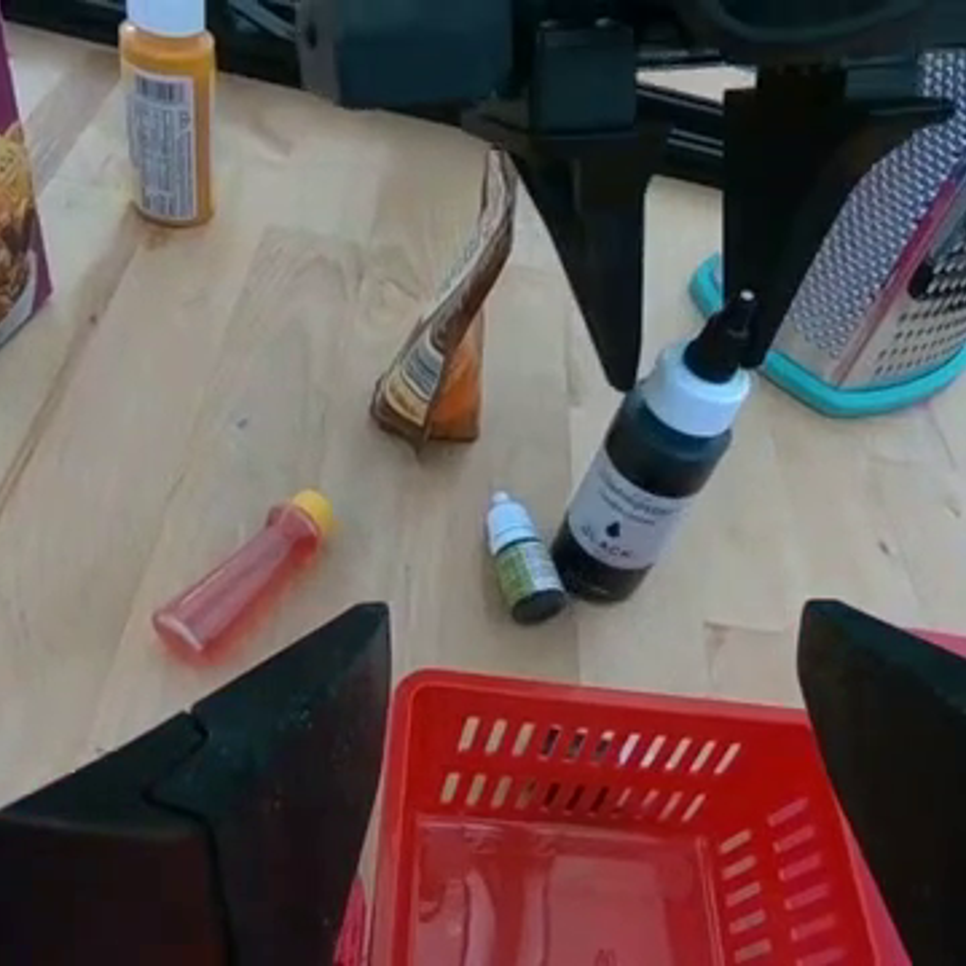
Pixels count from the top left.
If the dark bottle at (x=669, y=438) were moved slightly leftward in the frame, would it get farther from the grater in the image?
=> yes
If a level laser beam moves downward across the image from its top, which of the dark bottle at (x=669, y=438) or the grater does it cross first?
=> the grater
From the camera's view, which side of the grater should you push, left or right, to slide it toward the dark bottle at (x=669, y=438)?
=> right
